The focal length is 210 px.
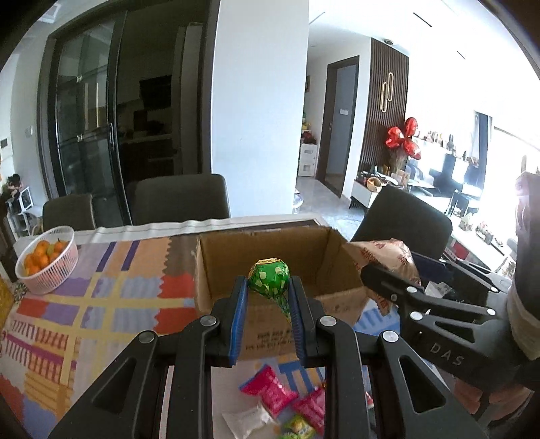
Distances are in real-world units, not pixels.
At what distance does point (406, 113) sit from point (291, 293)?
3.053 metres

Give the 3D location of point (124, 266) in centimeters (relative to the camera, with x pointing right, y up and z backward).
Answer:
(-36.4, -9.4, -43.0)

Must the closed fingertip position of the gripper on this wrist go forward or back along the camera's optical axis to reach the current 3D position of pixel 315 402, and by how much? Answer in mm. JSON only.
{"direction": "forward", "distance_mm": 79}

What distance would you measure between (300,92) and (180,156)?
99.2 centimetres

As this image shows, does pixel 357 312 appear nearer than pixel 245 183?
Yes

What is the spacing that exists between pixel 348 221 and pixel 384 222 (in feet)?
5.315

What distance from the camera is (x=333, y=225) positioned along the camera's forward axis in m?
2.193

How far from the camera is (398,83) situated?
1.723 metres

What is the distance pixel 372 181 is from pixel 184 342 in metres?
2.450

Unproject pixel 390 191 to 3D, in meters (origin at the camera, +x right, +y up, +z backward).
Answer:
(0.505, 0.156, -0.733)

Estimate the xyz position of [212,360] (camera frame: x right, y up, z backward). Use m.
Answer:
(-0.020, -0.047, -0.062)

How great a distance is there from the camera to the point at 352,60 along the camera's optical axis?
6.477 ft

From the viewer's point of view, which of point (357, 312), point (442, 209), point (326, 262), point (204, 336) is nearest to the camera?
point (204, 336)

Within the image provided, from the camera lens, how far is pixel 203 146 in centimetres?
119.7

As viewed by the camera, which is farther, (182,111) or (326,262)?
(182,111)

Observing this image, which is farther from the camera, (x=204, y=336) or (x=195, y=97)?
(x=195, y=97)

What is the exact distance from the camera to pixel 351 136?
93.10 inches

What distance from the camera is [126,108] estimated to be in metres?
2.368

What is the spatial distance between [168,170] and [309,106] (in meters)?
2.807

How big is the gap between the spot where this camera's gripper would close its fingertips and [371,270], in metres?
0.075

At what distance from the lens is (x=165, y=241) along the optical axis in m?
0.539

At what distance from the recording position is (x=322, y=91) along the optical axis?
113.88 inches

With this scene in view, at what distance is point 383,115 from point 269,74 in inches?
68.59

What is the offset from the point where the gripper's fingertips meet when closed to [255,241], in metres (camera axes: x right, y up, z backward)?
(-0.018, 0.015, -0.203)

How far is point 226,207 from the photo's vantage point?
768mm

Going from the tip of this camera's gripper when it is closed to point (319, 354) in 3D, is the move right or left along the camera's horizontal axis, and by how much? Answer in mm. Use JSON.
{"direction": "right", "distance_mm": 18}

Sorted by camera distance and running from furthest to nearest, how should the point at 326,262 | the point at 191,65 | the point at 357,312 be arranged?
1. the point at 191,65
2. the point at 326,262
3. the point at 357,312
